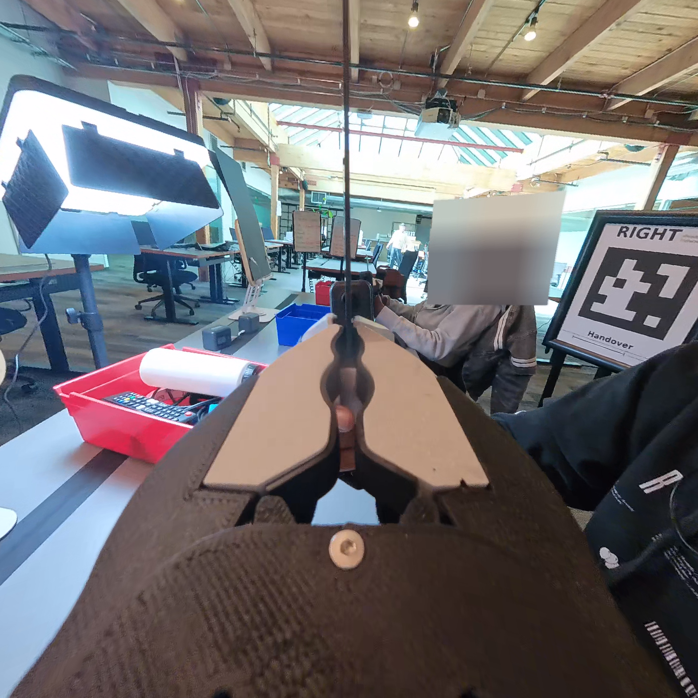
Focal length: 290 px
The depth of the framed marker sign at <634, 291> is 582 millimeters.
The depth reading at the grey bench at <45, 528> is 341 millimeters.
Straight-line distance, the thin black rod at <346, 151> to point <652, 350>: 719 millimeters.
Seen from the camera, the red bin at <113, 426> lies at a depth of 429 millimeters.
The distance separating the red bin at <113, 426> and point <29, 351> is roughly 2777 millimeters.
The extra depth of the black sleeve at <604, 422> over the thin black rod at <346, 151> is 170 millimeters.
